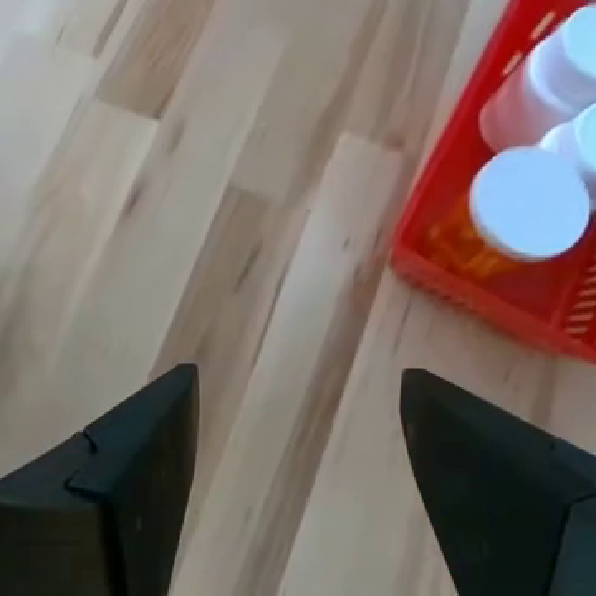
Question: fingers to the red basket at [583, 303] how far
Answer: about 20.8 cm

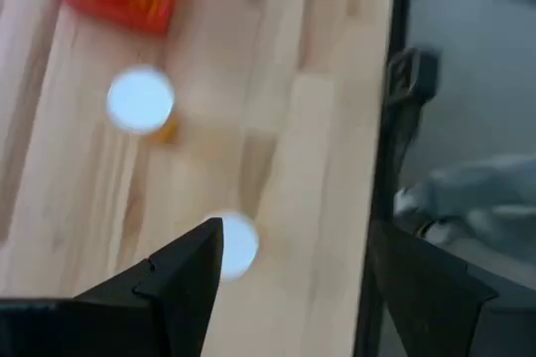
Question: fingers to the white cap at [141, 95] how far
Answer: about 17.7 cm

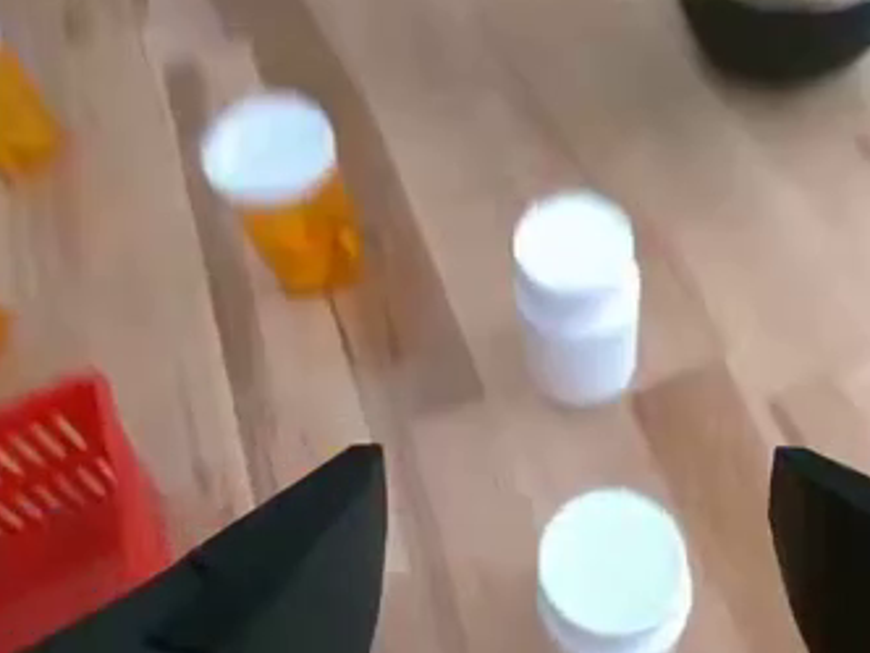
Question: fingers to the bottle at [575, 237] how far
Answer: about 14.8 cm

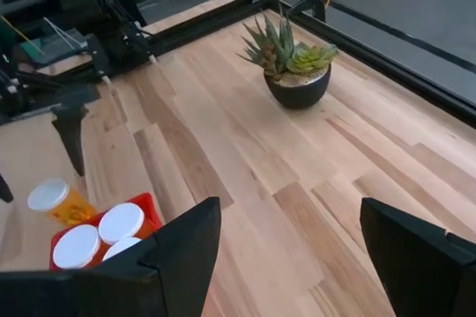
Question: fingers to the white cap at [75, 250] how far
Answer: about 27.4 cm

